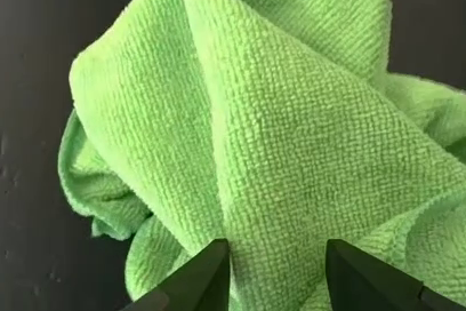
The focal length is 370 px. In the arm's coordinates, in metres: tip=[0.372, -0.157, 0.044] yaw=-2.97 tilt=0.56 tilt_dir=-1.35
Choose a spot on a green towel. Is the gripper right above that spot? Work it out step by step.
Green towel: at (250, 134)
Spot straight below the gripper: (279, 254)
Error right in the picture ~ -0.008 m
Error up in the picture ~ 0.034 m
Picture right, in the arm's axes = (cos(yaw), sin(yaw)) = (cos(-2.97), sin(-2.97)) = (-0.985, -0.171)
Picture up, in the arm's axes = (-sin(yaw), cos(yaw)) = (0.171, -0.985)
Move = error right * picture right + error up * picture up = -0.008 * (-0.985, -0.171) + 0.034 * (0.171, -0.985) = (0.014, -0.032) m
Target = tip + move = (0.372, -0.157) + (0.014, -0.032) = (0.386, -0.189) m
Length of the move = sqrt(0.014**2 + (-0.032)**2) = 0.035 m
Lined up (within 0.02 m)? 0.035 >= 0.02, so no
